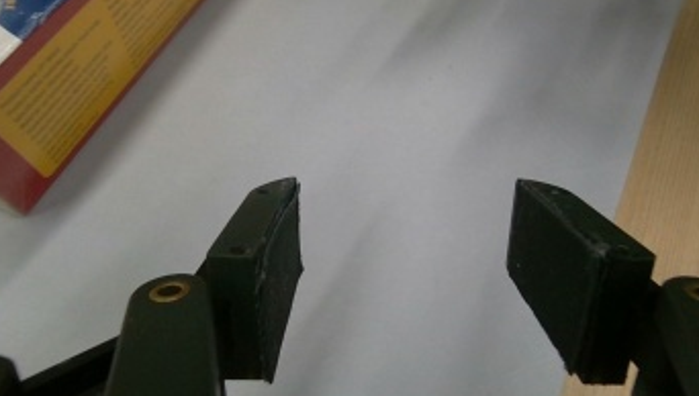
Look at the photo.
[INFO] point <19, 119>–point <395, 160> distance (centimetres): 13
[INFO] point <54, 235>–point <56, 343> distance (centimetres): 4
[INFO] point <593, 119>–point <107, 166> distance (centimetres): 21
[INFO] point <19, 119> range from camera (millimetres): 139
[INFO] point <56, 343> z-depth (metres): 0.14
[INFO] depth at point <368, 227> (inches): 7
